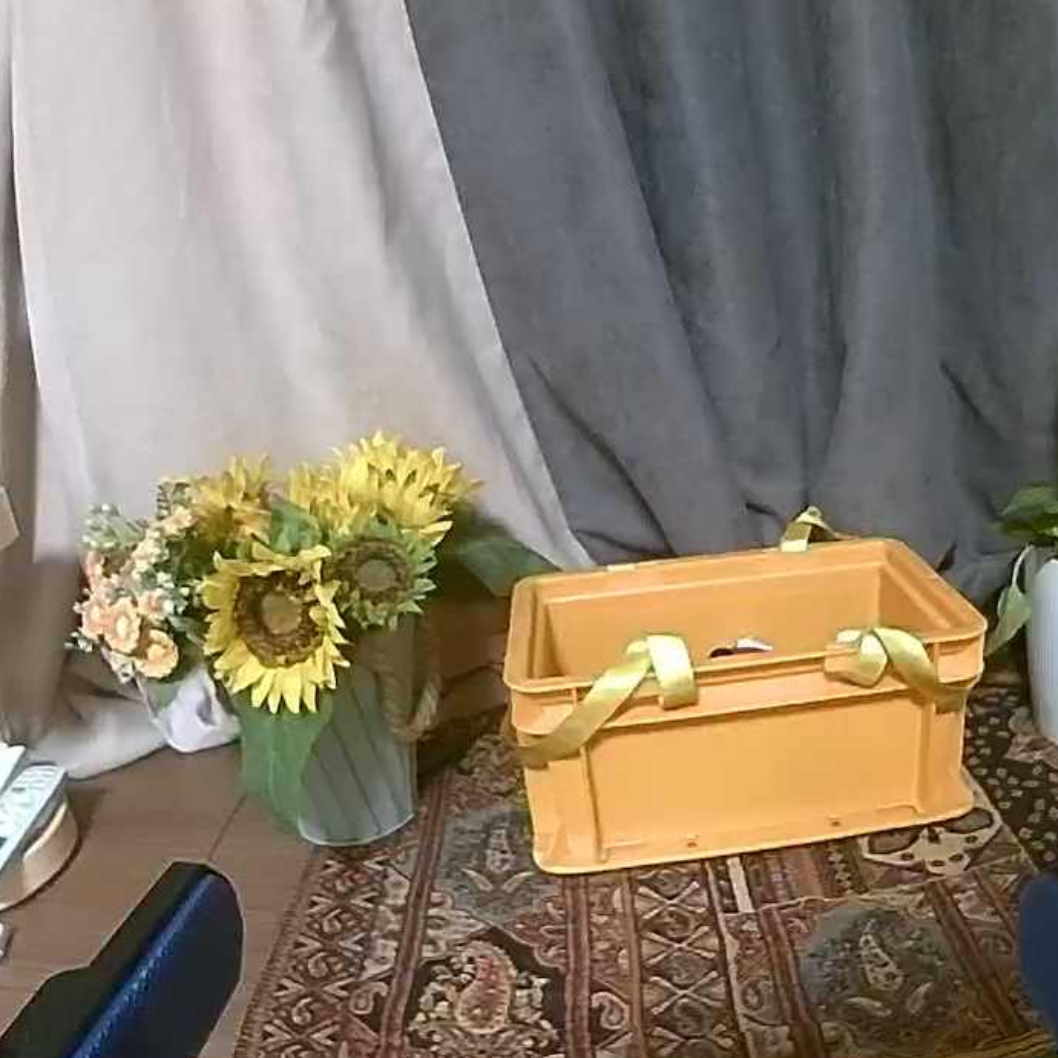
Q1. Would pulling the grey vase to the left bring it closer to the centre of the photo?
A1. no

Q2. If the image were cropped to keep only x >= width / 2, would the part of the round tray near column 9, row 885 be cut out?
A2. yes

